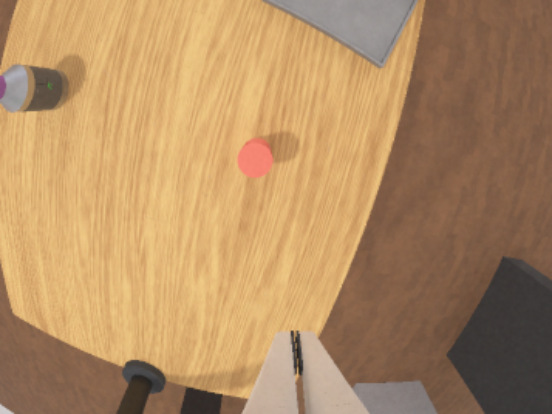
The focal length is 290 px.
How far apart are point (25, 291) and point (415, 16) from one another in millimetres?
837

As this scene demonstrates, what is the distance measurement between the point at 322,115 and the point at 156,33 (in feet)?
0.784

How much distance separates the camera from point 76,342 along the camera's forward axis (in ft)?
1.495

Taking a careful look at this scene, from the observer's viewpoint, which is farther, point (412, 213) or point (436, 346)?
point (436, 346)

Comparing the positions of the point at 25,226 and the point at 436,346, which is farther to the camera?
the point at 436,346

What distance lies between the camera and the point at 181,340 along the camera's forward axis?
0.446 m

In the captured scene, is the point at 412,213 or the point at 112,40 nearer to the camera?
the point at 112,40

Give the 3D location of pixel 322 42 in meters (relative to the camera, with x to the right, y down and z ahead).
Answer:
(0.058, -0.201, 0.311)

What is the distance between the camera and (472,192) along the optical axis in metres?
1.288

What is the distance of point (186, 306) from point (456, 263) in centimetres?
155.5

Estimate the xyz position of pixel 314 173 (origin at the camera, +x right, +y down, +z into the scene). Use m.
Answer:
(0.049, -0.042, 0.363)

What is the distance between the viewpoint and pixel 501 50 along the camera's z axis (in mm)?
1047

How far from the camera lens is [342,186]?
36.9cm

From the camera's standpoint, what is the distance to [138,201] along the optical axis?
1.202 ft

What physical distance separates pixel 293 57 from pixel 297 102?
57 mm

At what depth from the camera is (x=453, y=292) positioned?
58.60 inches

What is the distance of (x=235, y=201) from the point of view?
37.1 centimetres

